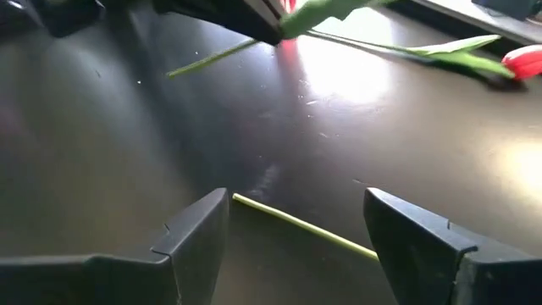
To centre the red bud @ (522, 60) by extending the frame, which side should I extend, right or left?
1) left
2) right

2

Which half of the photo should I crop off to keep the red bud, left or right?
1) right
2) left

2

